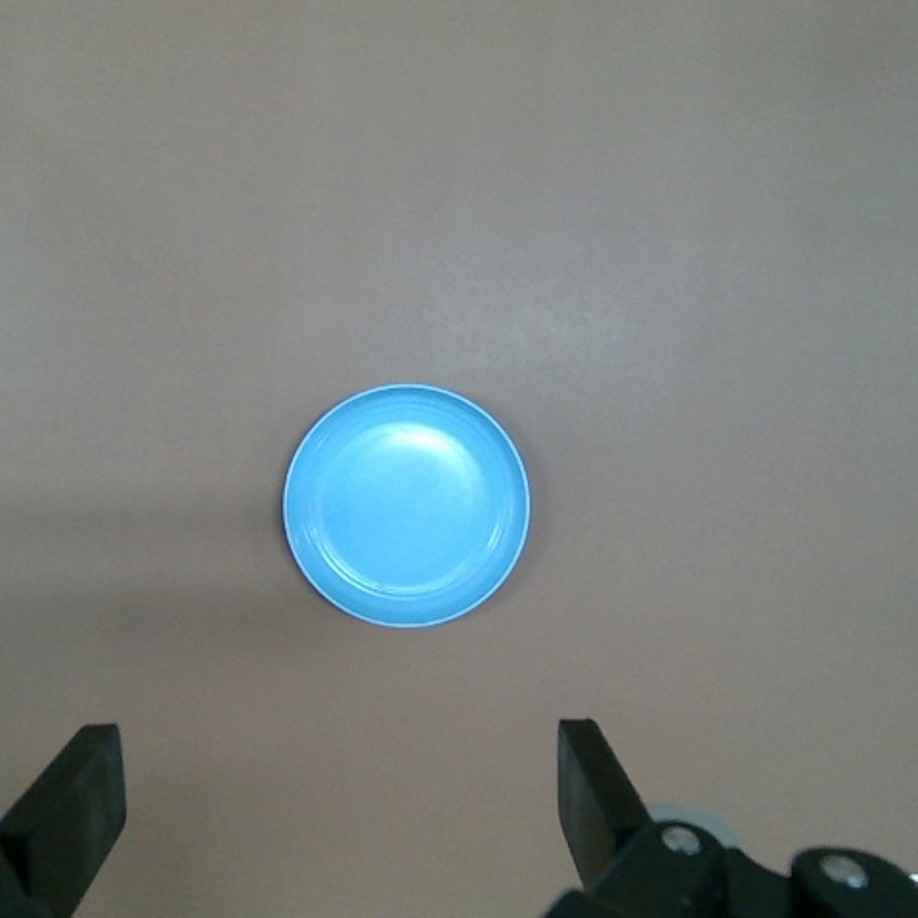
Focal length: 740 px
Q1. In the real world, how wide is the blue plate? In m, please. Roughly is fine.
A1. 0.20m

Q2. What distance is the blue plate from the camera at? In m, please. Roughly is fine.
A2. 0.62m

